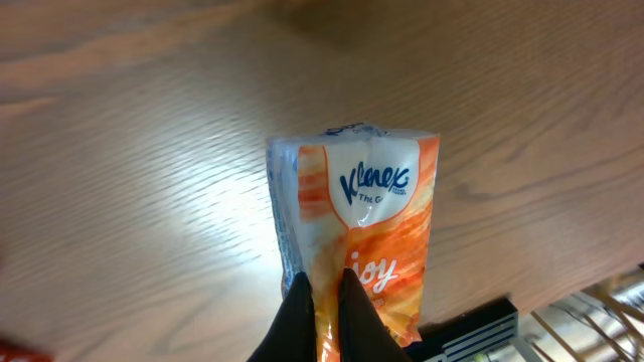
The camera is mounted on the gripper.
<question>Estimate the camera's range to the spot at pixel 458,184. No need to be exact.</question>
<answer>29 centimetres or so.</answer>
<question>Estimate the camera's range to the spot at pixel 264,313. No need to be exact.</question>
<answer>31 centimetres or so.</answer>
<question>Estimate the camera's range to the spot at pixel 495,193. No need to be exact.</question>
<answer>31 centimetres or so.</answer>
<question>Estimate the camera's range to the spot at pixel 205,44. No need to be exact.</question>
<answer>19 centimetres or so.</answer>
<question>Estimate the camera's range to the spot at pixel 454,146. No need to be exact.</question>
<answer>27 centimetres or so.</answer>
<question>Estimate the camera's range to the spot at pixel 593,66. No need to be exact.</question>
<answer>26 centimetres or so.</answer>
